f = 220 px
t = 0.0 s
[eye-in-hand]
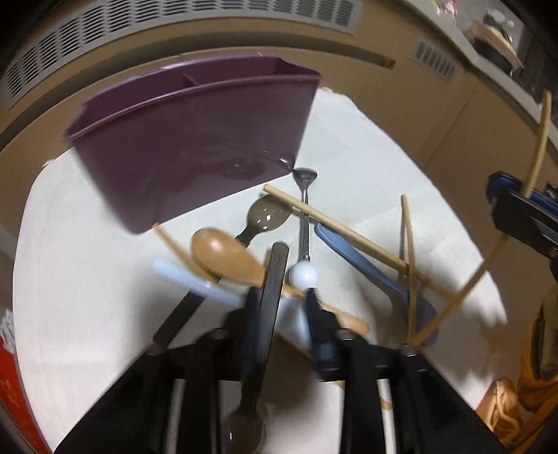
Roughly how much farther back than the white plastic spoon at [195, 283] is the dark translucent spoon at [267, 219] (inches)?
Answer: Approximately 1.5 in
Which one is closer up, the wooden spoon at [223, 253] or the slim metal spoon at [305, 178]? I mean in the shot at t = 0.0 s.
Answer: The wooden spoon
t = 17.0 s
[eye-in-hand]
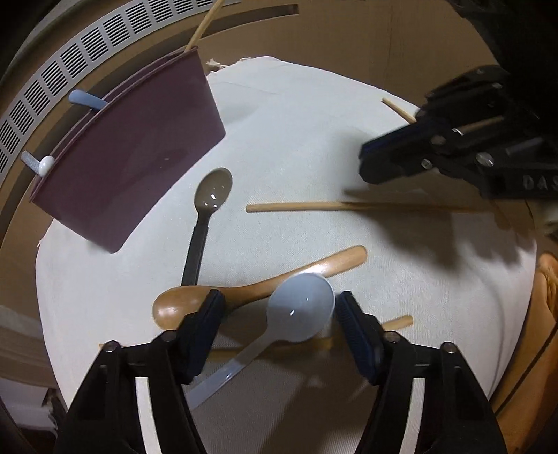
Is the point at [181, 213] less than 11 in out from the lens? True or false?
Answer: True
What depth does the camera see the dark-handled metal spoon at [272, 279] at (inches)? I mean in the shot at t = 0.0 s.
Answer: Approximately 5.4 in
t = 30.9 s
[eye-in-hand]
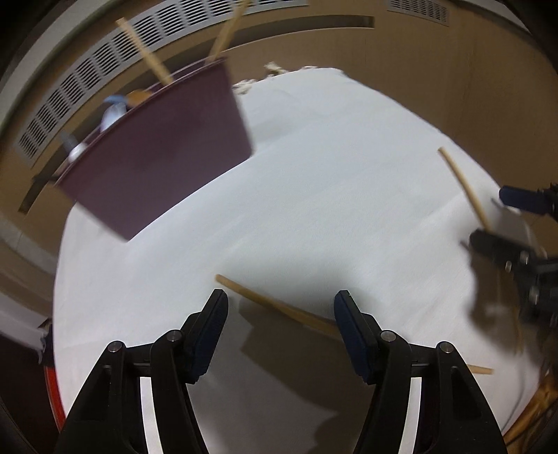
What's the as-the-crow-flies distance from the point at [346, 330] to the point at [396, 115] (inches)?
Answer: Approximately 9.7 in
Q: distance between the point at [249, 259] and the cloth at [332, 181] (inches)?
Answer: Approximately 3.5 in
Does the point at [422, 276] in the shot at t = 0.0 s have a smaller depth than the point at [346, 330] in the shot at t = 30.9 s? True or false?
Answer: False
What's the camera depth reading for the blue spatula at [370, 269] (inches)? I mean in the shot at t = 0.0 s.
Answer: Approximately 6.7 in
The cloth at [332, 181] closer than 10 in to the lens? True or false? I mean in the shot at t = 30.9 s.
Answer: True
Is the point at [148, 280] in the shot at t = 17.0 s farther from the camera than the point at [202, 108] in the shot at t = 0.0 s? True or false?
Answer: True
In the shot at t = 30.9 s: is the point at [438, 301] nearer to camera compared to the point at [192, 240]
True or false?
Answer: True
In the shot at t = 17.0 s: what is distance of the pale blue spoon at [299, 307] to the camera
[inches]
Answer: Approximately 4.5 in
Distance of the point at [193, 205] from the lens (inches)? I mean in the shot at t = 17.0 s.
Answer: Approximately 6.7 in
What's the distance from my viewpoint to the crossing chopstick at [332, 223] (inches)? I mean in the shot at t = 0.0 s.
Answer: Approximately 7.1 in
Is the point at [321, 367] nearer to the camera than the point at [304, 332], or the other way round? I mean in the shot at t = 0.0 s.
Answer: The point at [321, 367]
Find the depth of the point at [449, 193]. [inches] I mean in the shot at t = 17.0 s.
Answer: Approximately 5.6 in
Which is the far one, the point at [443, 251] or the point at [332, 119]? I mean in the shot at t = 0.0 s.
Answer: The point at [332, 119]
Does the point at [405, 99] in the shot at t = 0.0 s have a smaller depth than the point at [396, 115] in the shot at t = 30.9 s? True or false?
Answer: False
